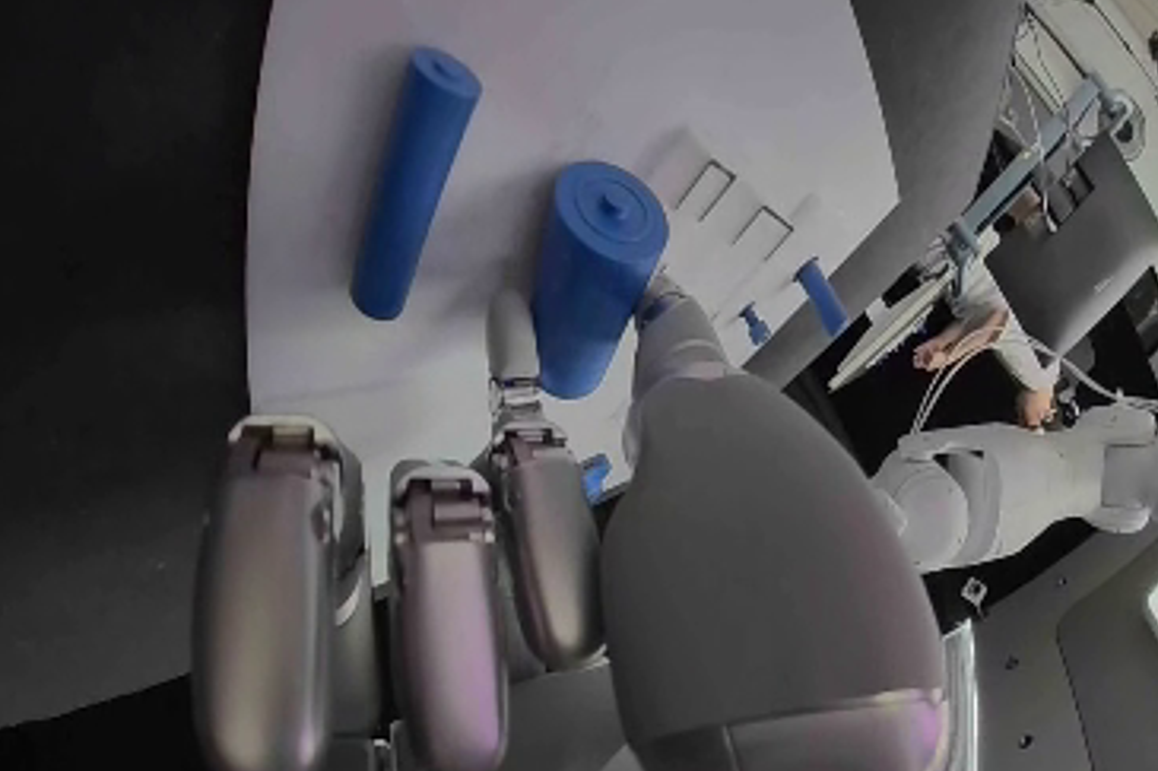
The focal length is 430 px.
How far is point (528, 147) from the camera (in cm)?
9.6
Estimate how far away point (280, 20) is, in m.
0.045
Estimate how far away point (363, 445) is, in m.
0.152
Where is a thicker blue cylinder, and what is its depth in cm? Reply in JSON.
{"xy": [436, 99], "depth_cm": 6.2}
